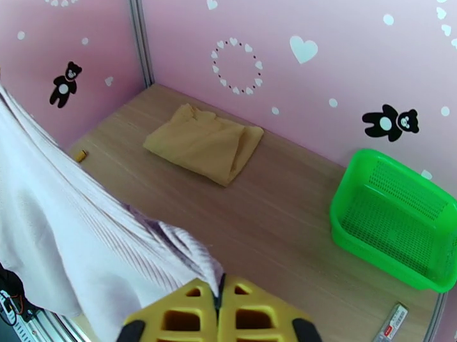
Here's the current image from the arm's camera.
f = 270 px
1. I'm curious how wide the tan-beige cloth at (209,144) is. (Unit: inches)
Looks like 9.5 inches.
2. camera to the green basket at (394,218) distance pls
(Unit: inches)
Estimated at 21.2 inches.
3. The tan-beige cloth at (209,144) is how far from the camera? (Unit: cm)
Maybe 68.2 centimetres.
